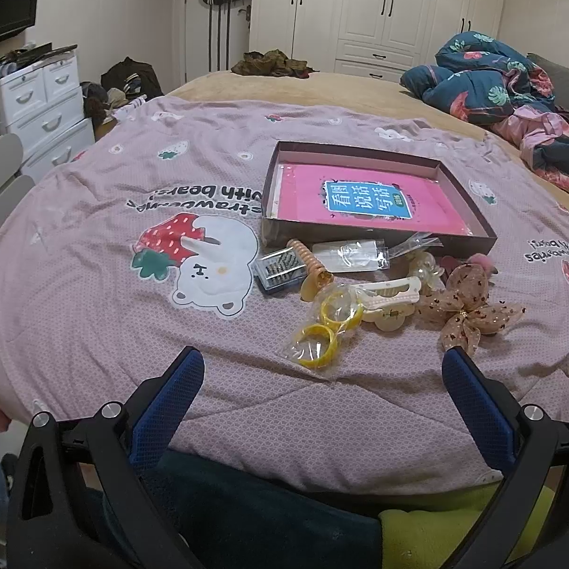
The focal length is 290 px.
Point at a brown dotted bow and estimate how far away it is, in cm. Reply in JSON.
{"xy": [468, 308], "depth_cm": 26.6}
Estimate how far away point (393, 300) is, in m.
0.261
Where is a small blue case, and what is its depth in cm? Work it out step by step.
Pixel: (276, 270)
Endpoints: (255, 279), (302, 261)
Size in the image = sqrt((302 - 255)**2 + (279 - 261)**2) = 50 px
True size ~ 4.9 cm
Depth = focal length * true size / size in the image = 290 * 4.9 / 50 = 28.4 cm
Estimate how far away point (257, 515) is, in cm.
14.4
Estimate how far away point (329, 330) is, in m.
0.232
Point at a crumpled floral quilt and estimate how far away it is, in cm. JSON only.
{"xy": [504, 89], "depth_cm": 88.0}
